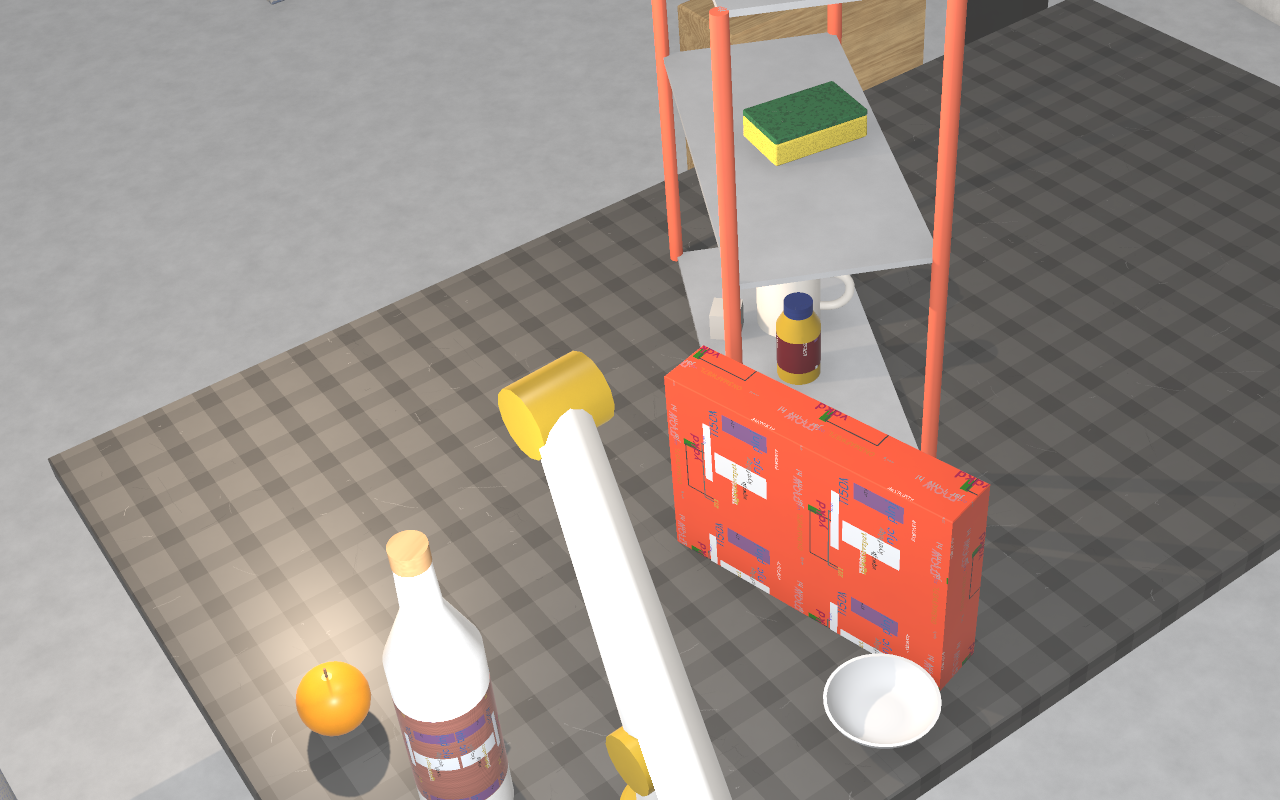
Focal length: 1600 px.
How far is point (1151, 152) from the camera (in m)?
1.960
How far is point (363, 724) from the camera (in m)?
1.386
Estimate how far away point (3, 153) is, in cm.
394.9
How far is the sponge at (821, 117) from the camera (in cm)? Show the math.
Actual size ≈ 11.1 cm
Opposite edges: (750, 141), (860, 104)
Size in pixels = √((860 − 750)² + (141 − 104)²) = 116 px
Depth = focal length × actual size / size in pixels = 1600 × 11.1 / 116 = 153.1 cm
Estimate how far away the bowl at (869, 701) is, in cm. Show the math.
Actual size ≈ 9.7 cm
Opposite edges: (823, 701), (940, 701)
Size in pixels = 940 − 823 = 117 px
Depth = focal length × actual size / size in pixels = 1600 × 9.7 / 117 = 132.6 cm
